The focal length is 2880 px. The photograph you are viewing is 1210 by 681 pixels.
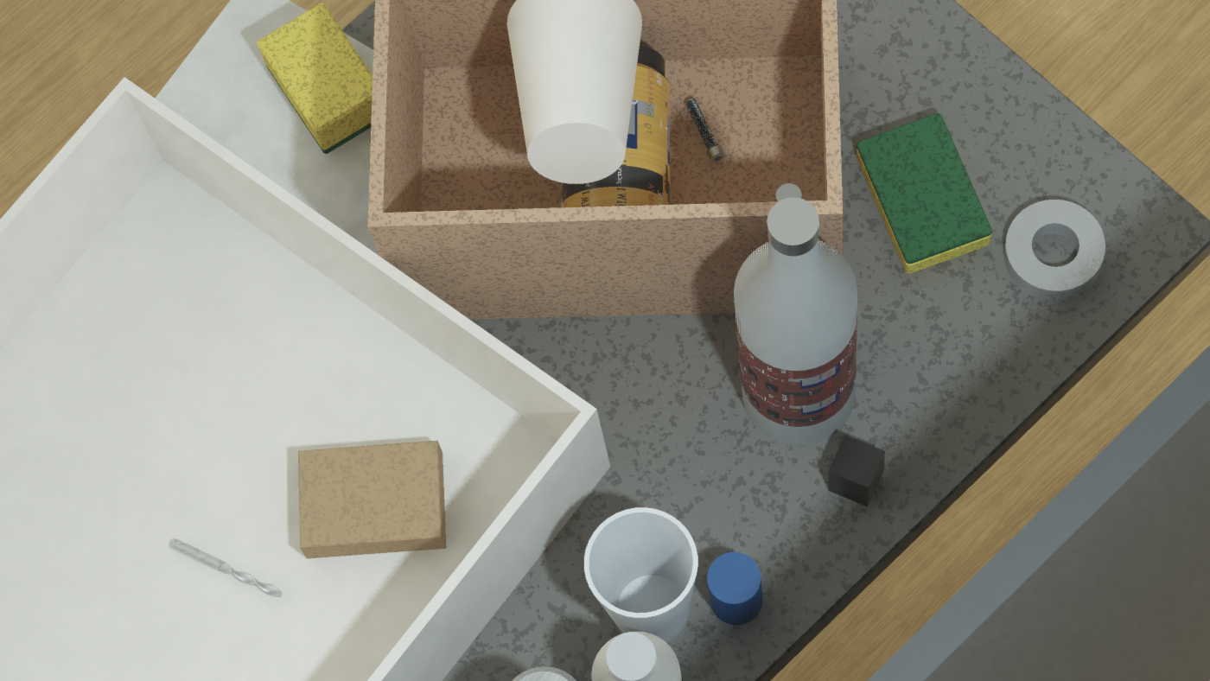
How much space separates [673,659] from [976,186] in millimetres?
428

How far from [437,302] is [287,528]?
0.655 ft

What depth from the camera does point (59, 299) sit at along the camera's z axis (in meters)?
2.008

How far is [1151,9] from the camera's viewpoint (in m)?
3.003

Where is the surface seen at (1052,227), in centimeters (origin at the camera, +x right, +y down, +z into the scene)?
(30.4, -7.7, 196.3)

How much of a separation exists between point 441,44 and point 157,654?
46.4 centimetres

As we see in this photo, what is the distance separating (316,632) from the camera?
191.1 centimetres

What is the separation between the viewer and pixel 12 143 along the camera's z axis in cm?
304.7

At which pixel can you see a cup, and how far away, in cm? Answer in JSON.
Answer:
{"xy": [643, 571], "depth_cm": 190.0}

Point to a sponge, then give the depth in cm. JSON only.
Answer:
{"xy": [321, 77], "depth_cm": 201.0}

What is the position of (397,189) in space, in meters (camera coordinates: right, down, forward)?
(-0.137, -0.099, 1.897)

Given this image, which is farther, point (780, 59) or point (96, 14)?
point (96, 14)

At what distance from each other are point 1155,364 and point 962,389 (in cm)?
97.9

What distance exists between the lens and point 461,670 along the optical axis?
6.228 ft

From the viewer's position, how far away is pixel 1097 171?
1.987m

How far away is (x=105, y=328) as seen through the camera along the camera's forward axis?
199.7 cm

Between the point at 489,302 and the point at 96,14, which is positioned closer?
the point at 489,302

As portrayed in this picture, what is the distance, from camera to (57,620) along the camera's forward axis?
1.927 m
